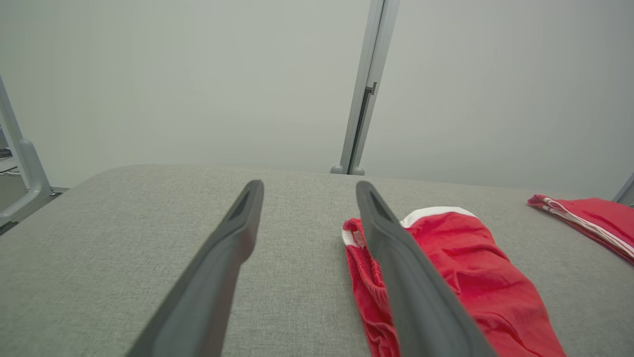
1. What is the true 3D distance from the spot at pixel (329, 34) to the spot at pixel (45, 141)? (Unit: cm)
About 95.0 cm
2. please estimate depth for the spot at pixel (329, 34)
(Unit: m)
About 0.622 m
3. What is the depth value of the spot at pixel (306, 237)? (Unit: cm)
About 29.3 cm
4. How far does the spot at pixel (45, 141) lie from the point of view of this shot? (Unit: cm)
About 75.0 cm
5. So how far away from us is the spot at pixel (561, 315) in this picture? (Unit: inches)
About 9.1 in
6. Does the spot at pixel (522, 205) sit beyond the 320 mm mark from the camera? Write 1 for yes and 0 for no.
1
